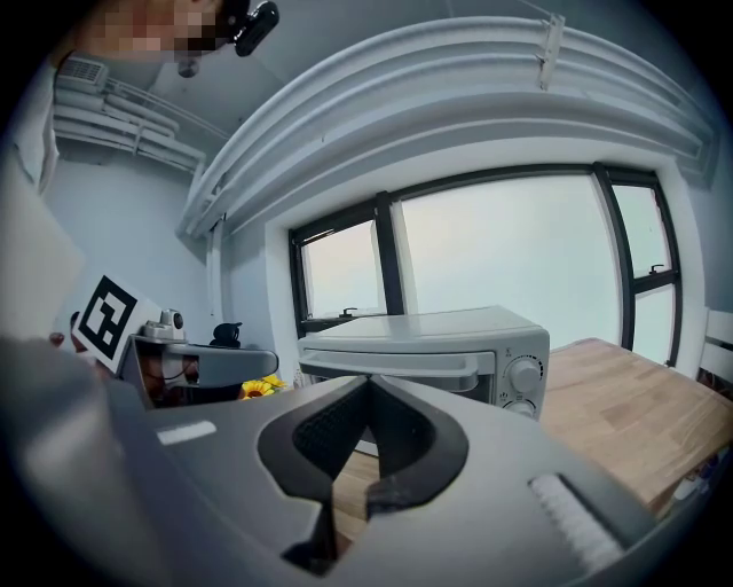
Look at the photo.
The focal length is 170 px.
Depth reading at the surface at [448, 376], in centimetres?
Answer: 16.0 cm
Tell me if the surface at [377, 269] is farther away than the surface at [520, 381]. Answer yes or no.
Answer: Yes
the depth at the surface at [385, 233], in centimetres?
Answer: 108.5 cm
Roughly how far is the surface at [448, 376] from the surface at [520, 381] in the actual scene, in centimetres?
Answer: 10.0 cm
